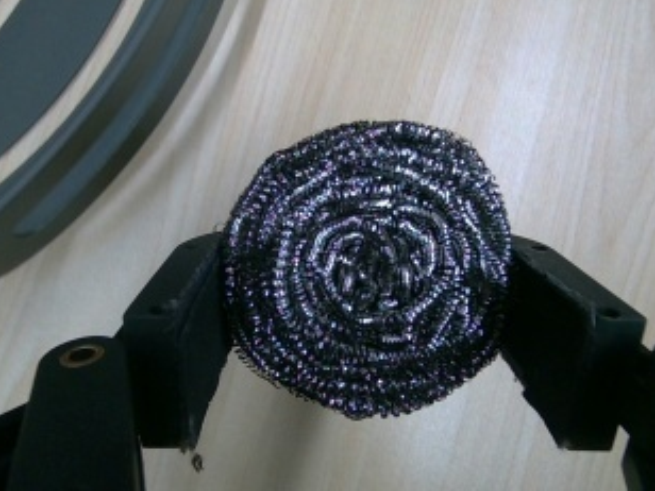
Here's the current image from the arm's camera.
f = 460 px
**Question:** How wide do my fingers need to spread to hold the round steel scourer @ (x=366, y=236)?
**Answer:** 4.6 centimetres

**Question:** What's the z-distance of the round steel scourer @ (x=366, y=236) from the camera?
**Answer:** 7.0 centimetres

